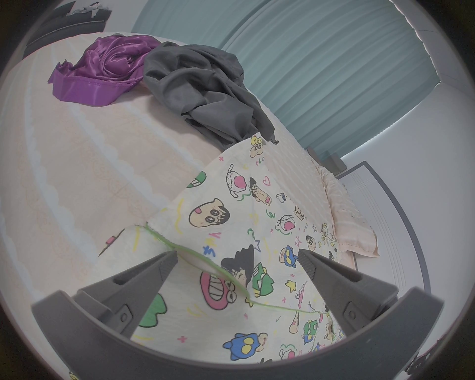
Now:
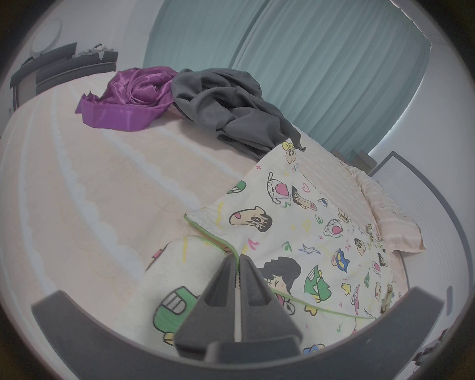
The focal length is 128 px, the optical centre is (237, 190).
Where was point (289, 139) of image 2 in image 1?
[258, 134]
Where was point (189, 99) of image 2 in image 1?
[159, 78]
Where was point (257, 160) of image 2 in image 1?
[221, 150]
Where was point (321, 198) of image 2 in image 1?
[281, 193]
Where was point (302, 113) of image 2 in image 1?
[285, 106]
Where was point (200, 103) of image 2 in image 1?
[169, 83]
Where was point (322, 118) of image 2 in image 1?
[304, 115]
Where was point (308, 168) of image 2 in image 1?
[275, 162]
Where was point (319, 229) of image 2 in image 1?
[270, 224]
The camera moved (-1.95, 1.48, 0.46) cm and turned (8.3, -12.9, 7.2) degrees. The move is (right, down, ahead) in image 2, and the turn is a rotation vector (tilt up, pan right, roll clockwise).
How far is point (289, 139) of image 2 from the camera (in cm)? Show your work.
Match in image 1: (258, 134)
Lens distortion: small
Without the rotation = (258, 134) rotated by (-8.3, 12.9, -7.2) degrees = (281, 148)
Disparity in y = 148 - 139 = 9 px, too small to triangulate
Estimated depth: about 21.3 cm
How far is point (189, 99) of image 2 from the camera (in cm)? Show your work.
Match in image 1: (159, 78)
Lens distortion: too large to triangulate
Estimated depth: about 16.7 cm
